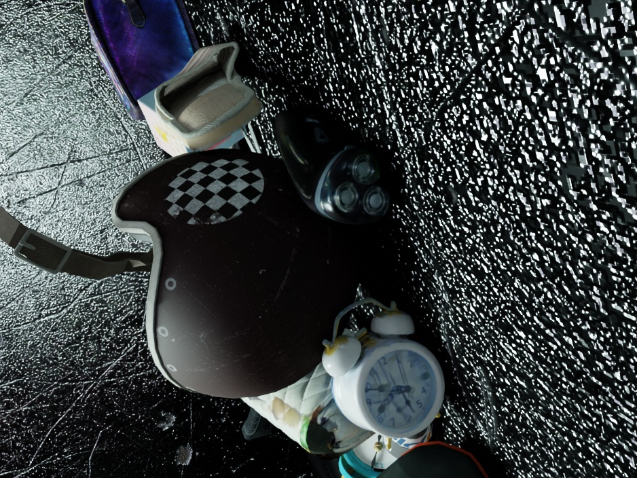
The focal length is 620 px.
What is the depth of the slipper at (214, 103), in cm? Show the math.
Edges: (161, 125), (240, 76)
Real span across the line of sight ≈ 9.7 cm
Span in pixels = √((240 − 161)² + (125 − 76)²) = 93 px
Depth = focal length × real span ÷ span in pixels = 620 × 9.7 ÷ 93 = 64.7 cm
